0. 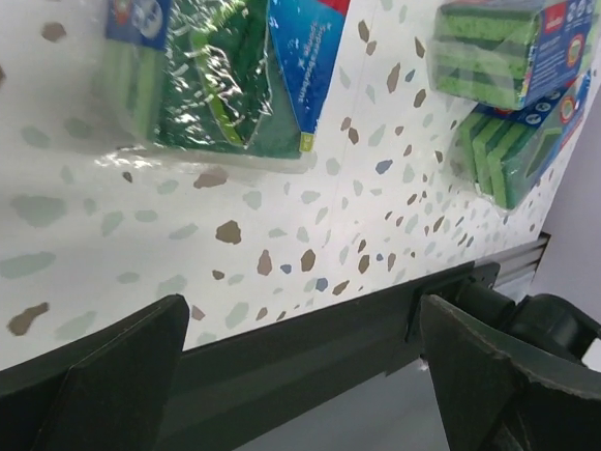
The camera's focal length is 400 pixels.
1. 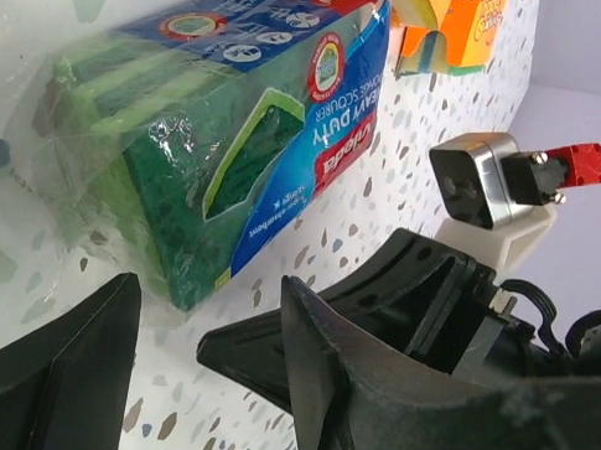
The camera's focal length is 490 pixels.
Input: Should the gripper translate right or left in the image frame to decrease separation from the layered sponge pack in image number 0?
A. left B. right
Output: B
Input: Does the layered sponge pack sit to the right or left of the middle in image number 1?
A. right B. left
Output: B
